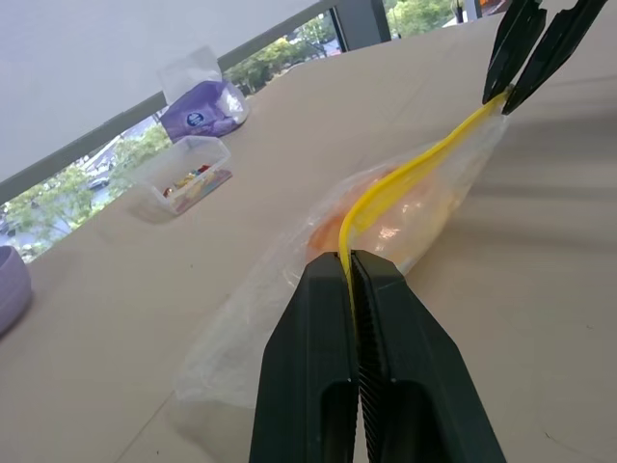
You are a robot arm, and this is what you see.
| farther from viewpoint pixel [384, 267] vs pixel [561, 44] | pixel [561, 44] |
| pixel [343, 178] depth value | 27.7 cm |
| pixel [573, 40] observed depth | 17.3 cm |
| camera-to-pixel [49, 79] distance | 63.8 cm |
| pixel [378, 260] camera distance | 8.6 cm |
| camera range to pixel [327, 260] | 9.1 cm |
